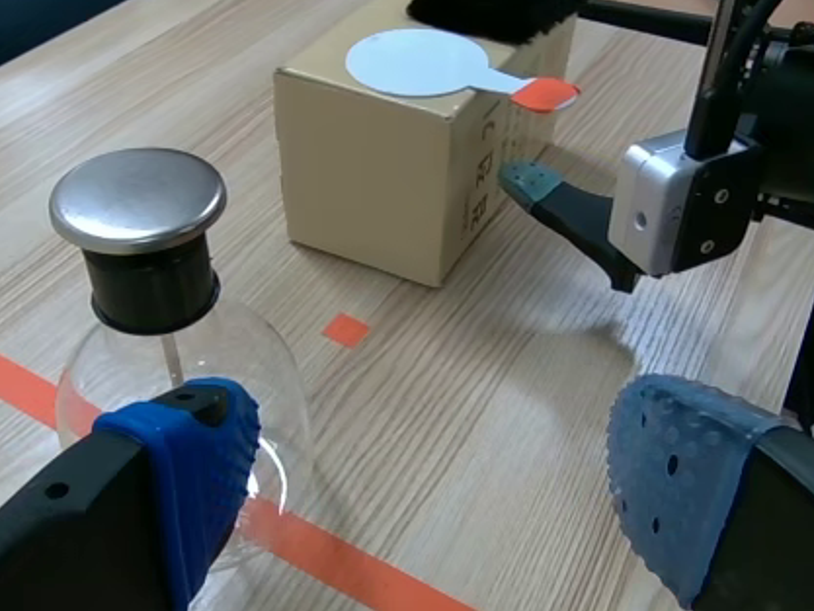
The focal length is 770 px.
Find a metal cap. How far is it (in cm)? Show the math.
Pixel: (147, 200)
Edges: (49, 202), (225, 202)
Span in pixels = 225 - 49 = 176 px
Physical span ≈ 4.8 cm
Distance from the camera = focal length · physical span / span in pixels = 770 · 4.8 / 176 = 21.0 cm
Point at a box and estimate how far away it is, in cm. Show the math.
Pixel: (391, 188)
Edges: (325, 36), (475, 236)
Span in pixels = √((475 - 325)² + (236 - 36)²) = 250 px
Physical span ≈ 12.8 cm
Distance from the camera = focal length · physical span / span in pixels = 770 · 12.8 / 250 = 39.4 cm
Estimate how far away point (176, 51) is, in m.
0.590
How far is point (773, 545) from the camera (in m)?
0.095
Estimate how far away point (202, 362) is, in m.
0.249
